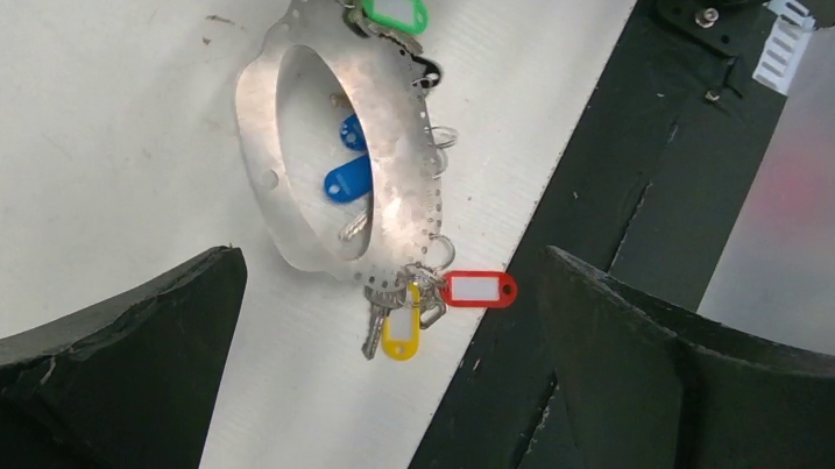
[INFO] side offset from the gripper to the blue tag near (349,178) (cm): left 2.5
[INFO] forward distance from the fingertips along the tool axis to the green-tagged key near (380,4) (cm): 15.9
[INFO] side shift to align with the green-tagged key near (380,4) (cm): left 0.6
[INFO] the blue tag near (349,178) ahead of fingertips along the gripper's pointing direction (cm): 12.2
